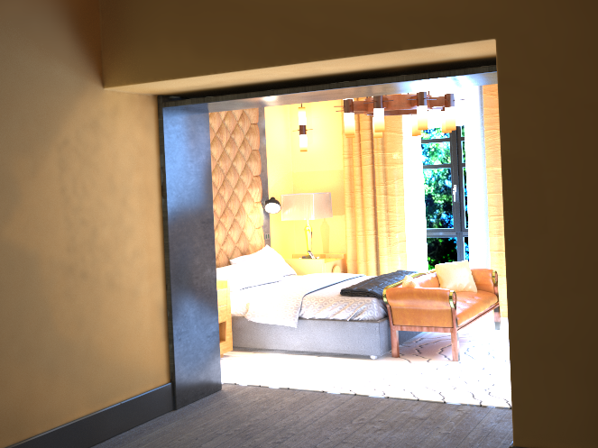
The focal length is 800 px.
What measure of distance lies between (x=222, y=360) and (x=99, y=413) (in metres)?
2.26

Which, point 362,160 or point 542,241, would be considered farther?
point 362,160

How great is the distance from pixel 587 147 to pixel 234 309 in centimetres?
439

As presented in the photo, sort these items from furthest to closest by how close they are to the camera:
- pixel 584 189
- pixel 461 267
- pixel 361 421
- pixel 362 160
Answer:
pixel 362 160, pixel 461 267, pixel 361 421, pixel 584 189

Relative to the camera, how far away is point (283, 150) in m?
9.70

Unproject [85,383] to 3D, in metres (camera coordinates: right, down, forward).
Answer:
(-1.29, 0.96, 4.86)

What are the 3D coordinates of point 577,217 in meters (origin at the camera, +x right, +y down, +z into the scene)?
(1.31, -0.03, 3.78)

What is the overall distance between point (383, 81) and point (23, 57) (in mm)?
2080

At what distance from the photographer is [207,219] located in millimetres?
5996

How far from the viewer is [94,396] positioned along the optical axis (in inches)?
194

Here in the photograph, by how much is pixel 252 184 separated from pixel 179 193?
322cm

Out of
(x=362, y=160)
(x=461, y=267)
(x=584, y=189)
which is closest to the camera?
(x=584, y=189)

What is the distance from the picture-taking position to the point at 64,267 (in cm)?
472

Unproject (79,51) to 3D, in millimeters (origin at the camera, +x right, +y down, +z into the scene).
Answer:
(-1344, -1056, 4849)

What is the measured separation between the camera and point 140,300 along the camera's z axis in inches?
210

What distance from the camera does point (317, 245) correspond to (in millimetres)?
9775

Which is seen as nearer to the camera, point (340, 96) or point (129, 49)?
point (129, 49)

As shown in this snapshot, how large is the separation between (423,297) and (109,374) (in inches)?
110

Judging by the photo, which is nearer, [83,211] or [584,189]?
[584,189]

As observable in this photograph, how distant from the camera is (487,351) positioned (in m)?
7.03

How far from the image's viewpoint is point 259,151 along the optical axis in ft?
29.8

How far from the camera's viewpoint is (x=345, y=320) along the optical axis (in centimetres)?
696

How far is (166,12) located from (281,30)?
0.81 m
